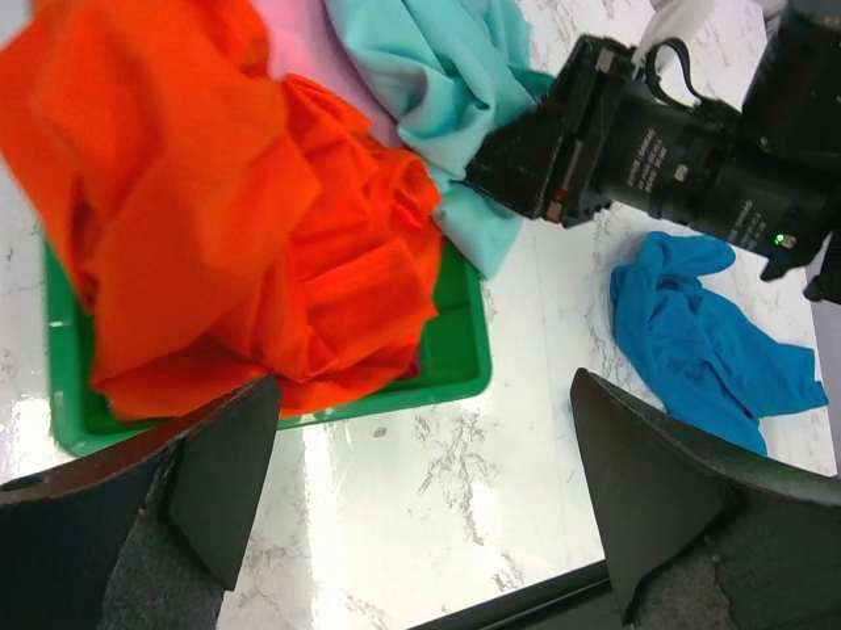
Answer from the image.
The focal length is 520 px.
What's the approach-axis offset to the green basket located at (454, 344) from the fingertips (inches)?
5 inches.
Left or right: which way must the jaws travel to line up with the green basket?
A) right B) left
A
